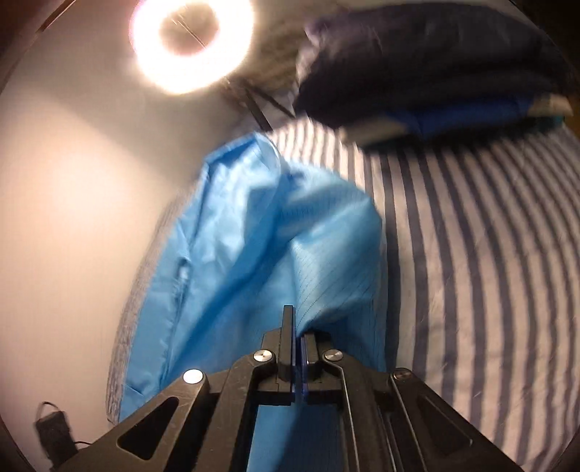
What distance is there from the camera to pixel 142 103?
616mm

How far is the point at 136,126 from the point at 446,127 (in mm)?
924

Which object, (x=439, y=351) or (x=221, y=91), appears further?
(x=221, y=91)

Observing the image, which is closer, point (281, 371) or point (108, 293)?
point (281, 371)

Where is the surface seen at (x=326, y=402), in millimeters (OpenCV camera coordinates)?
(12, 54, 64)

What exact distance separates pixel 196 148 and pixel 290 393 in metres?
1.01

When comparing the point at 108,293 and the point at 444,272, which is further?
the point at 108,293

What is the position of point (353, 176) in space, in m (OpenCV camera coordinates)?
(0.069, -0.079, 0.234)

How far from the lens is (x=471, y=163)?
0.15 metres

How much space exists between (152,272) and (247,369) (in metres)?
0.50

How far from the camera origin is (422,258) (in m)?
0.15

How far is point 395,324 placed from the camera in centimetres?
14.6

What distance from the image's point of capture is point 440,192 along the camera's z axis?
0.17 metres

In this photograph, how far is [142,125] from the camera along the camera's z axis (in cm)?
62.2

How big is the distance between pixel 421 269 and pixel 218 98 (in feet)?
4.26

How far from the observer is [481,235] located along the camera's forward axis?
0.13 m

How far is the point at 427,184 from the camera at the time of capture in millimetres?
176
